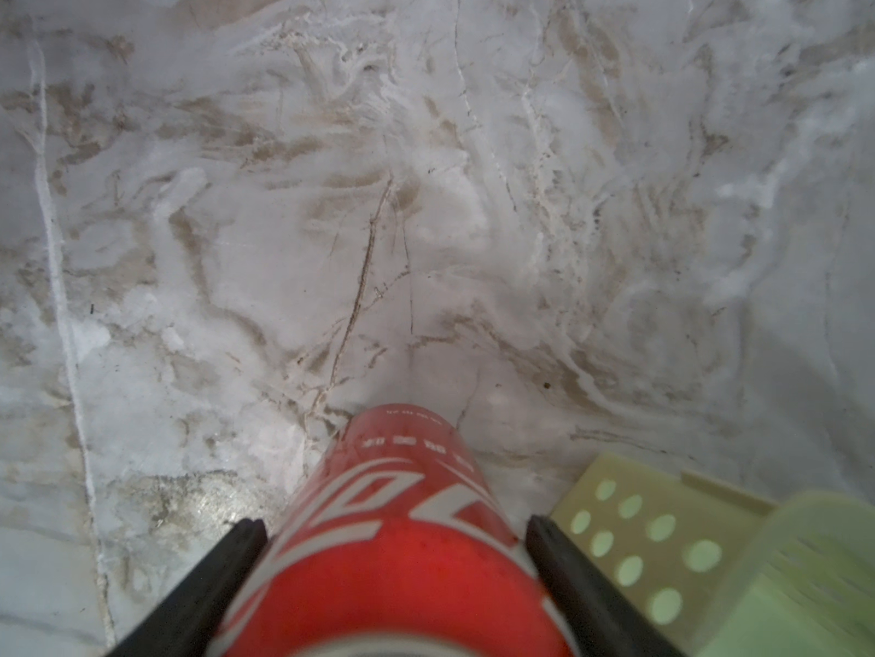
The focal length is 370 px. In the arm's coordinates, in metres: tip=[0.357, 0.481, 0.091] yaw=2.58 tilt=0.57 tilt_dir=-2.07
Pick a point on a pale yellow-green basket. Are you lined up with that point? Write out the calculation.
Pale yellow-green basket: pixel (650, 523)
Where the gripper would land: (404, 468)
Offset right in the image: about 0.072 m
Offset up in the image: about -0.001 m
Image right, in the arm's axes = (cos(yaw), sin(yaw)) = (cos(2.58), sin(2.58)) = (-0.846, 0.533)
Image up, in the arm's axes = (-sin(yaw), cos(yaw)) = (-0.533, -0.846)
Move = offset right * image right + offset up * image up = 0.072 * (-0.846, 0.533) + (-0.001) * (-0.533, -0.846) = (-0.060, 0.039) m
New position = tip + move = (0.357, 0.481) + (-0.060, 0.039) = (0.297, 0.520) m
Length of the move = sqrt((-0.060)^2 + 0.039^2) = 0.072 m
Lined up (within 0.02 m)? 0.072 >= 0.02, so no
